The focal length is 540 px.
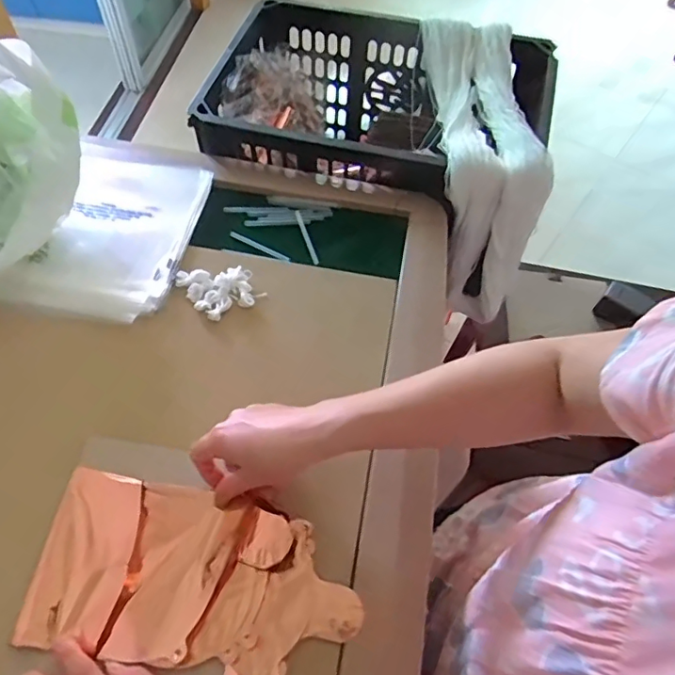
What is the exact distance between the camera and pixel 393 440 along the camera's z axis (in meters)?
0.42

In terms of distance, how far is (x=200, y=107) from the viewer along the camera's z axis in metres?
0.68

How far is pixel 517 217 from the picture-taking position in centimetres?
64.7

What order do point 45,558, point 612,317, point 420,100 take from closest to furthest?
point 45,558
point 420,100
point 612,317

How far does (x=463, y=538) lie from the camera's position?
56.2cm

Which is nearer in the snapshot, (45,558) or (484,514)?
(45,558)

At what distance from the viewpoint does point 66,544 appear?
43.0 centimetres

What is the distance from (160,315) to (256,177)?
237mm

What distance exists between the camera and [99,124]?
6.846 ft

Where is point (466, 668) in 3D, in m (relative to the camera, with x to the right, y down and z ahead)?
(0.099, 0.256, 0.426)

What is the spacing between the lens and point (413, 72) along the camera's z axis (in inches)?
32.88

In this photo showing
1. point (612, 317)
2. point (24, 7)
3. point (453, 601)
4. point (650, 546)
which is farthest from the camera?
point (24, 7)

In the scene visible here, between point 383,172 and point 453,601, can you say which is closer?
point 453,601

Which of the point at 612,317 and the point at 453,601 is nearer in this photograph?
the point at 453,601

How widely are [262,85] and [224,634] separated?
72.6 cm

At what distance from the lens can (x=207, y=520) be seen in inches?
17.95

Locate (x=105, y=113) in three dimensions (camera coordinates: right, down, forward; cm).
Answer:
(-91.1, -88.1, 205.4)

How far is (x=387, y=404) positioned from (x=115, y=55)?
2.03m

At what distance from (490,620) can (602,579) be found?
0.13m

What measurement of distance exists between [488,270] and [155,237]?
41.1 cm

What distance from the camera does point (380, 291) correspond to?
599mm

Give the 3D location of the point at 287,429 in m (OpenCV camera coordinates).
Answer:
(-0.039, 0.071, 0.417)

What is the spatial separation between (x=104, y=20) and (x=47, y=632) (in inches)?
81.60
